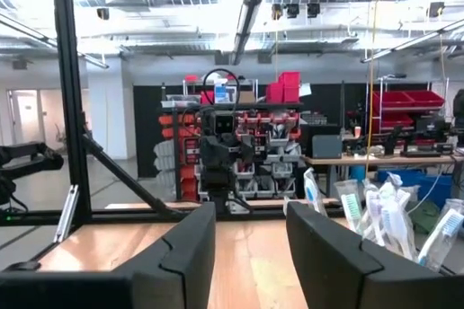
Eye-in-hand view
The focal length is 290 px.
the toothbrush at pixel (448,227) depth along approach from fingertips ... 7 inches
the toothbrush at pixel (448,227) up/down from approach axis (gripper frame) ... down by 5 inches
the toothbrush at pixel (448,227) L-R distance from jaws ... right by 10 inches
